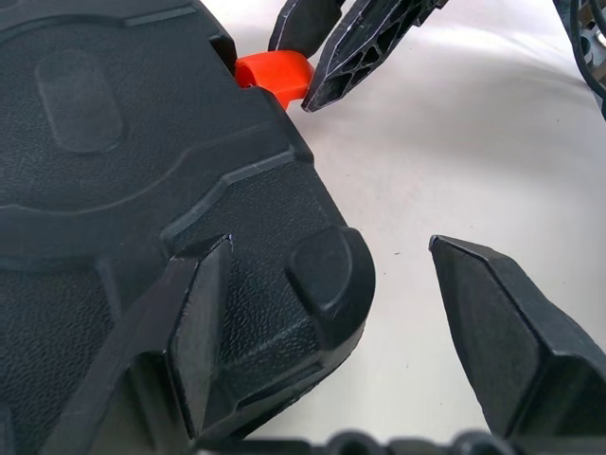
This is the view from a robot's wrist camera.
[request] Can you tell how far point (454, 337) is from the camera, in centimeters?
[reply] 9.0cm
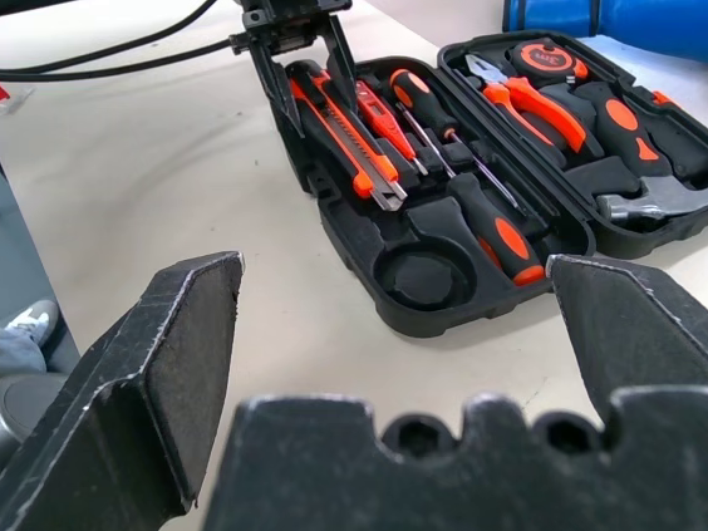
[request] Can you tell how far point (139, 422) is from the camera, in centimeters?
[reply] 6.2cm
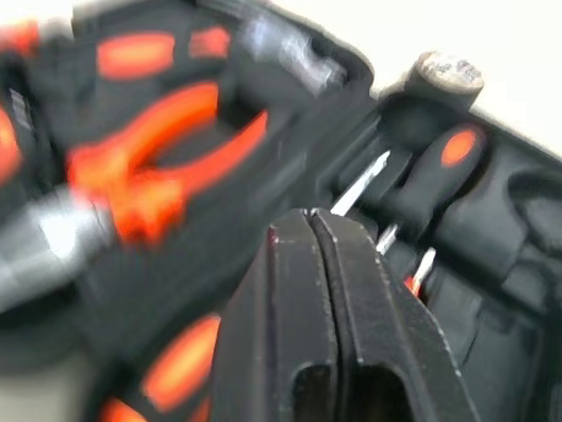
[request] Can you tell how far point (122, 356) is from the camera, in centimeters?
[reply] 12.5cm
